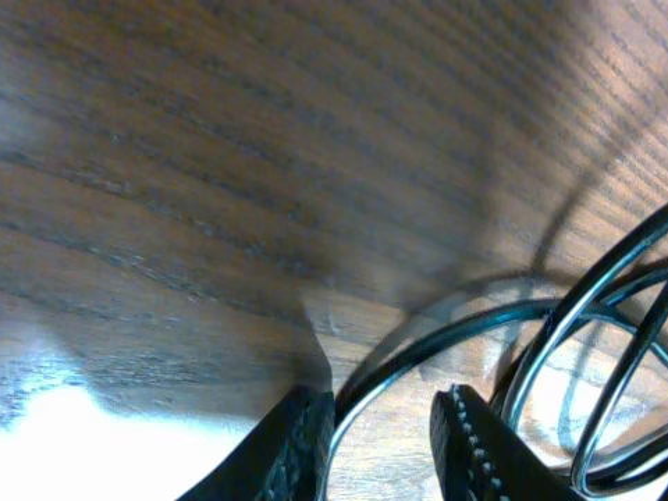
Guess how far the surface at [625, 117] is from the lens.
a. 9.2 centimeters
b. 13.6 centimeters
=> a
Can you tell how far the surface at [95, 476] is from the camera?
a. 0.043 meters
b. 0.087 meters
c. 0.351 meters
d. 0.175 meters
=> b
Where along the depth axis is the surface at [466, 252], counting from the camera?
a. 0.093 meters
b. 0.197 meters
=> a
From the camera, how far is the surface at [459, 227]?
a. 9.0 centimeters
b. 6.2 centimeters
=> a
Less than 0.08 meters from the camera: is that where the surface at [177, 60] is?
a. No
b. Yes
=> b
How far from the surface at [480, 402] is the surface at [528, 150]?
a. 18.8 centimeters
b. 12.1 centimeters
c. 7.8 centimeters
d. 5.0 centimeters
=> d
